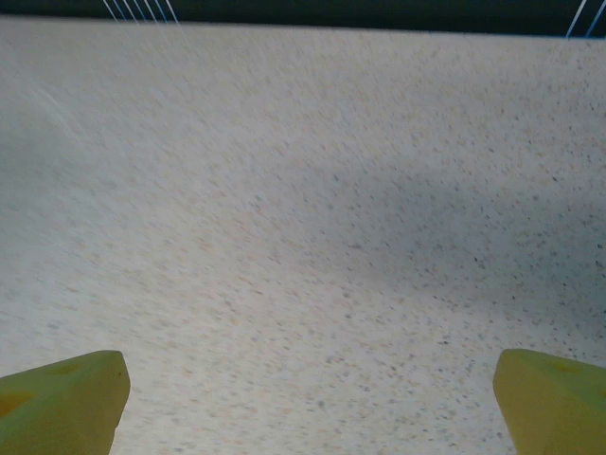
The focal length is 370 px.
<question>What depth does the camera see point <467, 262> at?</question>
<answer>0.299 m</answer>
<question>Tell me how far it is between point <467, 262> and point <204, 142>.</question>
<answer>0.292 m</answer>
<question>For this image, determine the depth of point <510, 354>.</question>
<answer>0.088 m</answer>
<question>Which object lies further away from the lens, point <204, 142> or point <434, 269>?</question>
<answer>point <204, 142></answer>
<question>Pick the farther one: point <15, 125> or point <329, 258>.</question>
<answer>point <15, 125></answer>
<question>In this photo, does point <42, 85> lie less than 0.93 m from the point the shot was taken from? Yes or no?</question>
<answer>yes</answer>
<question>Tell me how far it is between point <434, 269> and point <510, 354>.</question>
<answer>0.220 m</answer>
